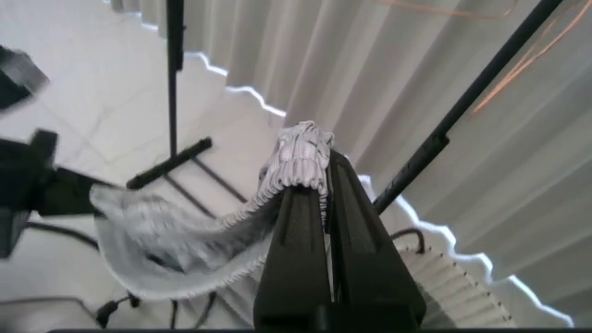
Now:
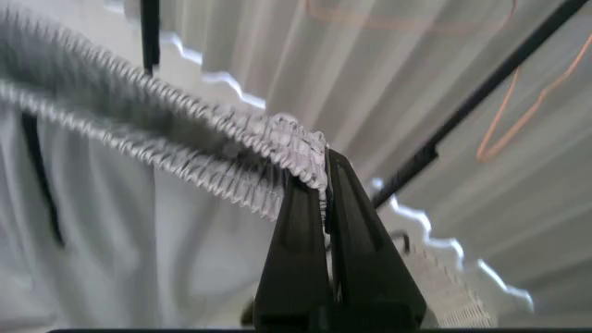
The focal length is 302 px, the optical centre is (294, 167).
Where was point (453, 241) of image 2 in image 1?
[481, 254]
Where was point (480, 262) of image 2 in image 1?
[511, 276]
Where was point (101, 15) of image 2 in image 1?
[137, 32]
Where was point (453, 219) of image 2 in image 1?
[478, 230]
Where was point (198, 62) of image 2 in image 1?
[223, 74]
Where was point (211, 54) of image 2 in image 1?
[235, 66]
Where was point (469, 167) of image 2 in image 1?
[493, 174]
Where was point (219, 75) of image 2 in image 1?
[243, 87]
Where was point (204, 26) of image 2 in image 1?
[229, 39]
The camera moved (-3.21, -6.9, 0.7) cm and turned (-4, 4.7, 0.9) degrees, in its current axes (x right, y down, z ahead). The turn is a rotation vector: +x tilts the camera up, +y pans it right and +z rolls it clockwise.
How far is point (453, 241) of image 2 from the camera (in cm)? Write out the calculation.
In image 1: (481, 254)
Lens distortion: small
Corrected for the turn = (481, 254) rotated by (4, -4.7, -0.9) degrees = (447, 226)
Parallax in y = 226 - 241 = -15 px
Pixels from centre = 226 - 167 = 59 px
Depth = (focal length * move down - pixels from centre * move ahead) / parallax = (302 * (-6.9) - 59 * 0.7) / (-15) = (-2083.8 - 41.3) / (-15) = -2125.1 / (-15) = 141.7 cm
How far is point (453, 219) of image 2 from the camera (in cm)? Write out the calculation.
In image 1: (478, 230)
Lens distortion: small
Corrected for the turn = (478, 230) rotated by (4, -4.7, -0.9) degrees = (444, 203)
Parallax in y = 203 - 219 = -16 px
Pixels from centre = 203 - 167 = 36 px
Depth = (focal length * move down - pixels from centre * move ahead) / parallax = (302 * (-6.9) - 36 * 0.7) / (-16) = (-2083.8 - 25.2) / (-16) = -2109 / (-16) = 131.8 cm
